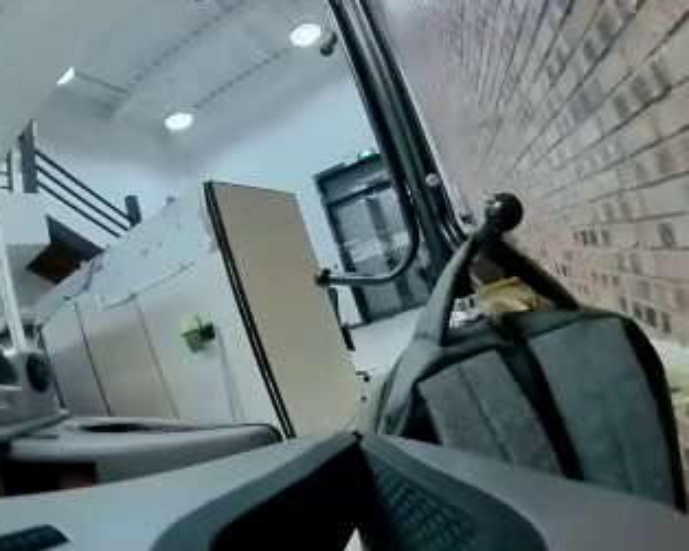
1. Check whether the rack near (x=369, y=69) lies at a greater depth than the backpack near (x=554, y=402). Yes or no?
yes
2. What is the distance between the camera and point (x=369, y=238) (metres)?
I'd estimate 4.914 metres.
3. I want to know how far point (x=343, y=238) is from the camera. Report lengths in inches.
Around 198.3 inches.
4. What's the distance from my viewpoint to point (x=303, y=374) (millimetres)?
Approximately 1917 millimetres.
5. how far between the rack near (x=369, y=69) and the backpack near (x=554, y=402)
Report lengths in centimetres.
My estimate is 33.2 centimetres.
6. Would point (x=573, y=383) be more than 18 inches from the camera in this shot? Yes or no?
no
